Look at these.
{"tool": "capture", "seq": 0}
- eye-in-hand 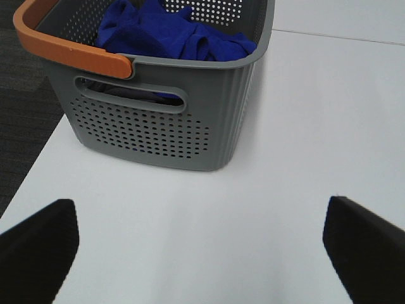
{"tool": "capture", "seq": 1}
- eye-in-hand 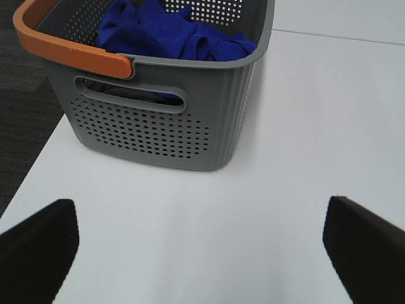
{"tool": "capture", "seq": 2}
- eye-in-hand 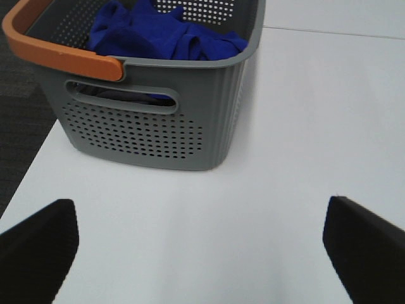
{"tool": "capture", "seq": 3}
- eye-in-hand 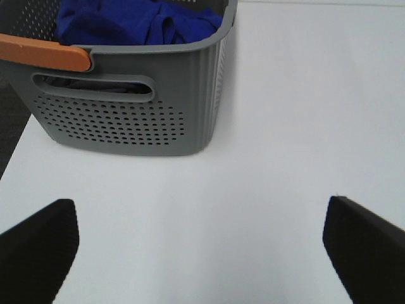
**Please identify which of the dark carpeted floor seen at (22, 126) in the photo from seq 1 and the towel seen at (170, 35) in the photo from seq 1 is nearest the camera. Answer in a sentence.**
I'd say the towel.

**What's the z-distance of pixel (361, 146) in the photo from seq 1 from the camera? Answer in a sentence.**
The camera is 18.8 inches from pixel (361, 146) in the photo from seq 1.

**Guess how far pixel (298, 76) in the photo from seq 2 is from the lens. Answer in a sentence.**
The depth is 22.7 inches.

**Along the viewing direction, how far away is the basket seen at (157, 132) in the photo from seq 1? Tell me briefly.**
14.6 inches, roughly.

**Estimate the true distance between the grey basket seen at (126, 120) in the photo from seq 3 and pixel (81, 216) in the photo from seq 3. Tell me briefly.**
Approximately 5.1 inches.

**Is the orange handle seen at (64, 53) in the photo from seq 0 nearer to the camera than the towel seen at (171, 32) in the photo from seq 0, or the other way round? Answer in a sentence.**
The orange handle is nearer.

